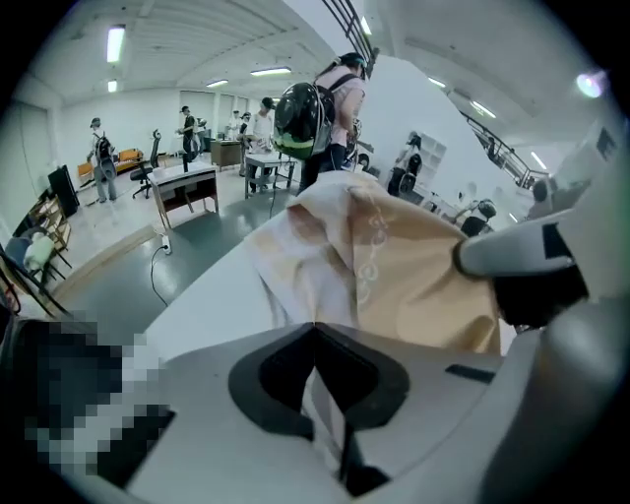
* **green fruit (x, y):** Not in view.
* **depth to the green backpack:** 58.1 centimetres.
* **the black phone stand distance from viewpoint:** Not in view.
